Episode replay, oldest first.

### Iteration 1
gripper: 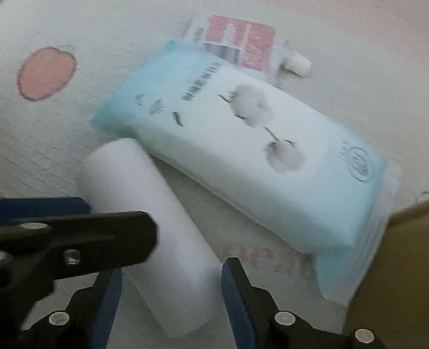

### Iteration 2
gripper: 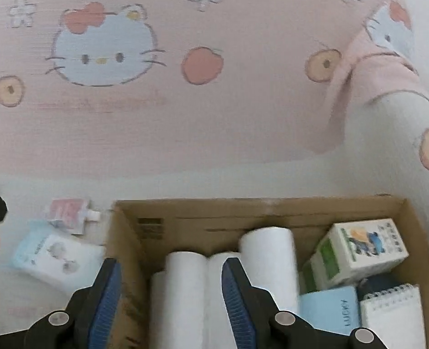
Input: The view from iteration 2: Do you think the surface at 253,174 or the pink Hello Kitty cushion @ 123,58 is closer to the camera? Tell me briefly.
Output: The pink Hello Kitty cushion @ 123,58 is closer.
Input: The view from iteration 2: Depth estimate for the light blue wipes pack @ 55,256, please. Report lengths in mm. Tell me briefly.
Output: Somewhere near 339 mm.
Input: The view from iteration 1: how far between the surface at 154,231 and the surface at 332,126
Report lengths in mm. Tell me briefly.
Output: I get 121 mm.
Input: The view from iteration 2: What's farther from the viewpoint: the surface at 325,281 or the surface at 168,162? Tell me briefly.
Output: The surface at 168,162, by depth.
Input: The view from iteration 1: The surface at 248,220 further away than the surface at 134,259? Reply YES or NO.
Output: YES
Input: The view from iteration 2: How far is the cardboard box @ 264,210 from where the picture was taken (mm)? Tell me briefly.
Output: Maybe 227 mm.
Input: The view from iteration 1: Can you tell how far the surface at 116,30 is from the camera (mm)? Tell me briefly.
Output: The surface at 116,30 sits about 206 mm away.
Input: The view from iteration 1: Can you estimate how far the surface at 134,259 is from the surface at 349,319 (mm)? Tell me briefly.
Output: approx 153 mm
